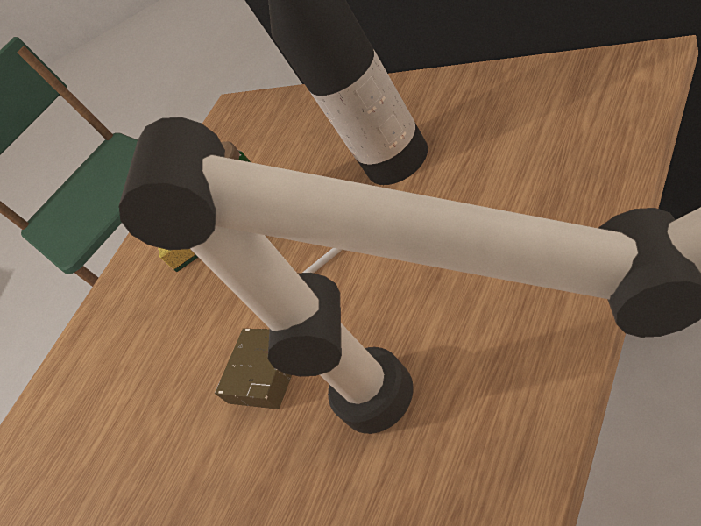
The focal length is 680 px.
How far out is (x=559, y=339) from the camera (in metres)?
0.618

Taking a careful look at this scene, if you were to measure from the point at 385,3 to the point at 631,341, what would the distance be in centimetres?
84.8

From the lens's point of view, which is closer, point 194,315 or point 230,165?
point 230,165

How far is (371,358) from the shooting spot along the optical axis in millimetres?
633

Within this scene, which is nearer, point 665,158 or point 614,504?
point 665,158

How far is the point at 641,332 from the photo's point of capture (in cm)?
46.5

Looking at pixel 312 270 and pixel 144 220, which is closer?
pixel 144 220

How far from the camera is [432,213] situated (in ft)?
1.451

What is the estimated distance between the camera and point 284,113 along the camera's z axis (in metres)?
1.093

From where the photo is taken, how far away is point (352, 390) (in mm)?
622

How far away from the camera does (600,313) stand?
2.014 ft

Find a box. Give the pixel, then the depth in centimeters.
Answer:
[252,373], 74.1 centimeters

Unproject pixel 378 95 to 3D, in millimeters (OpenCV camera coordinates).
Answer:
(32, -191, 773)

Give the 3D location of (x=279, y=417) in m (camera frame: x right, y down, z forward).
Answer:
(-0.075, 0.165, 0.723)

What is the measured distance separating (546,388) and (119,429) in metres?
0.526

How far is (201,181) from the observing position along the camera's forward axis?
430 mm

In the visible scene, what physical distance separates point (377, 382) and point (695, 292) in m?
0.296

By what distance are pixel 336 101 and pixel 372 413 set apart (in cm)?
35.2
